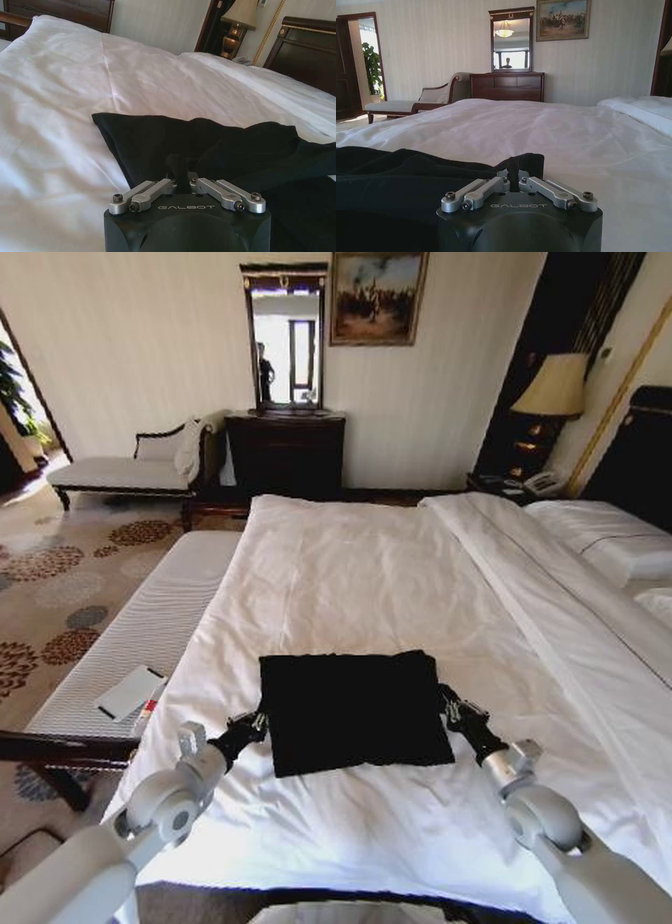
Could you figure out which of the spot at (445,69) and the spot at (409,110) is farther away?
Farther: the spot at (445,69)

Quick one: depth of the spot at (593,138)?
The spot at (593,138) sits about 0.60 m away.

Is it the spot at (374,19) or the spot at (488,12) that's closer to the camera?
The spot at (488,12) is closest.

